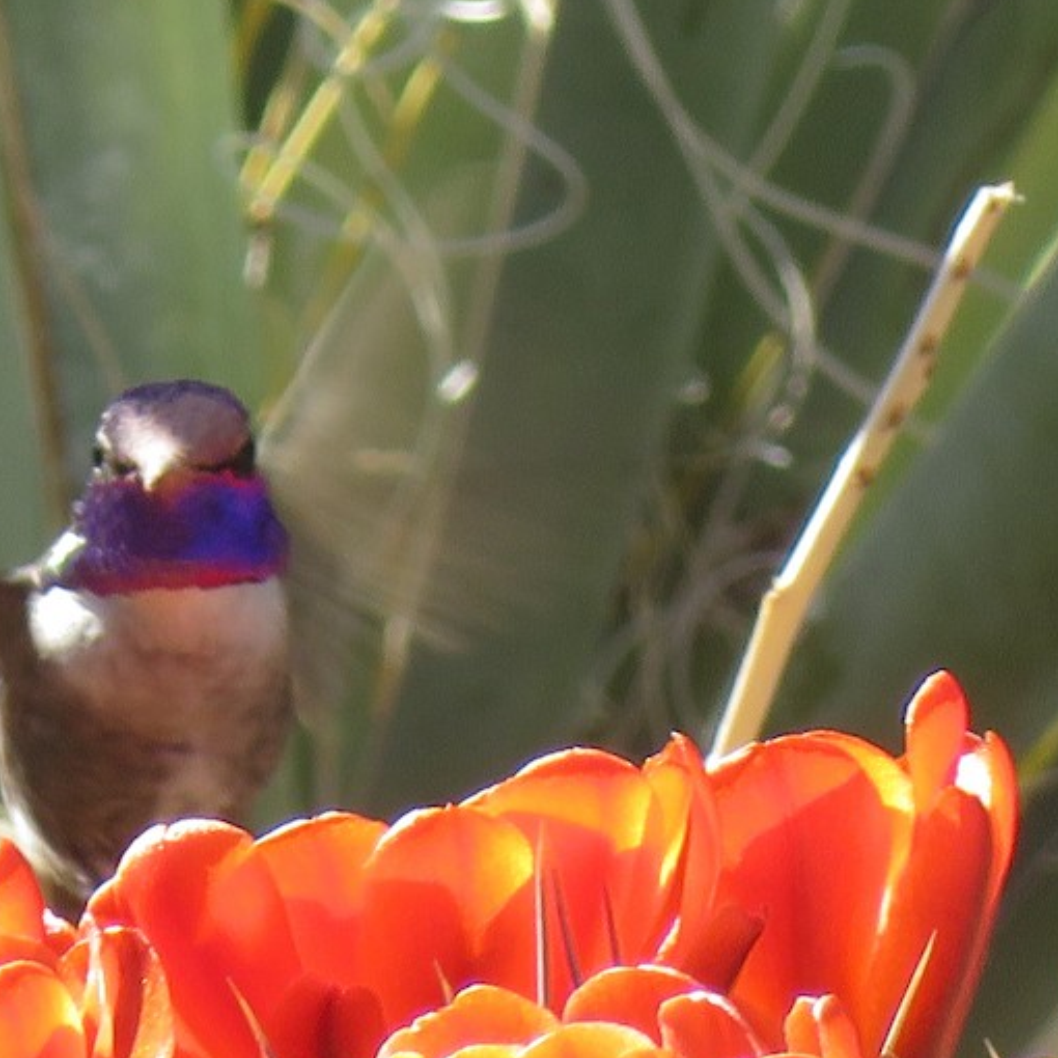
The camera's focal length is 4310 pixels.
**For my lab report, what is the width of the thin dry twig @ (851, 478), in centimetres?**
0.3 cm

